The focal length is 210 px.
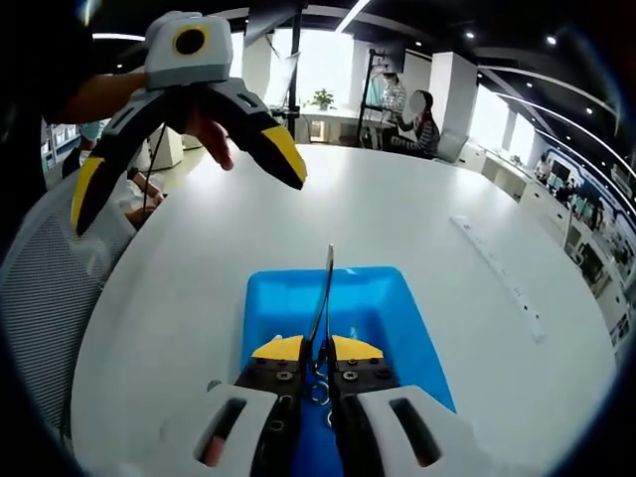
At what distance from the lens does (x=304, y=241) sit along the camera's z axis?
26.8cm

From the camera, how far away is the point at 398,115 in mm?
1687

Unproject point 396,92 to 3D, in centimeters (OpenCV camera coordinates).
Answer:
(74.0, -145.7, 155.3)

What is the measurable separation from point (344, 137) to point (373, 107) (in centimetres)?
110.8

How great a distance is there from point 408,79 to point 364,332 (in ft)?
15.06

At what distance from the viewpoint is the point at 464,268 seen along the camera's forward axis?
25.1 cm

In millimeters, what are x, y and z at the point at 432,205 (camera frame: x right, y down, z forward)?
(241, -81, 396)

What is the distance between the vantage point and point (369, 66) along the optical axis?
4.293 ft

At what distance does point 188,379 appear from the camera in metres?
0.12

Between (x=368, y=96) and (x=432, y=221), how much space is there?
5.595 ft

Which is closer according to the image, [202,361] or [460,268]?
[202,361]

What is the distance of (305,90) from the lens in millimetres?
2578

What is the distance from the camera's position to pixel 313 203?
0.35 m

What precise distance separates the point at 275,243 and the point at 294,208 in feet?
0.30

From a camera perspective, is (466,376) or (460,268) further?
(460,268)

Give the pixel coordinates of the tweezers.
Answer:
(327,288)

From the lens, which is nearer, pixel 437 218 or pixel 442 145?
pixel 437 218

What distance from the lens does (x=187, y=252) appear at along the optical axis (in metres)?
0.23
